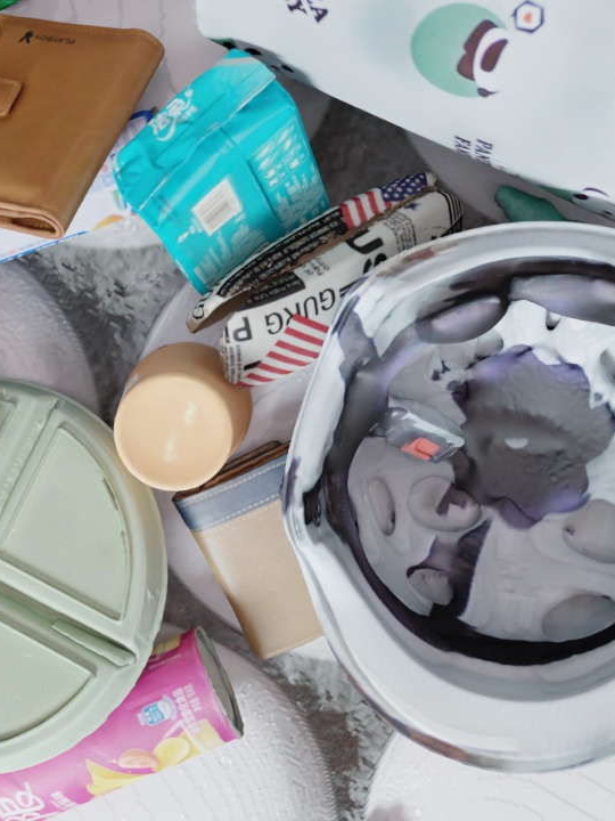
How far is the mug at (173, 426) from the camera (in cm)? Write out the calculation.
Opposite edges: (185, 341), (184, 492)
Real span ≈ 8.1 cm
Span in the image = sqrt((185 - 184)^2 + (492 - 341)^2) = 151 px
Focal length ≈ 1050 px
Depth = focal length * real span / span in the image = 1050 * 8.1 / 151 = 56.3 cm
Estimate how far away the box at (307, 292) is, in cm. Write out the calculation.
Opposite edges: (226, 378), (454, 197)
Real span ≈ 15.6 cm
Span in the image = sqrt((454 - 226)^2 + (378 - 197)^2) = 291 px
Depth = focal length * real span / span in the image = 1050 * 15.6 / 291 = 56.3 cm
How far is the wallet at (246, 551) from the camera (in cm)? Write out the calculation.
Opposite edges: (226, 465), (320, 636)
Real span ≈ 11.4 cm
Span in the image = sqrt((320 - 226)^2 + (636 - 465)^2) = 195 px
Depth = focal length * real span / span in the image = 1050 * 11.4 / 195 = 61.4 cm
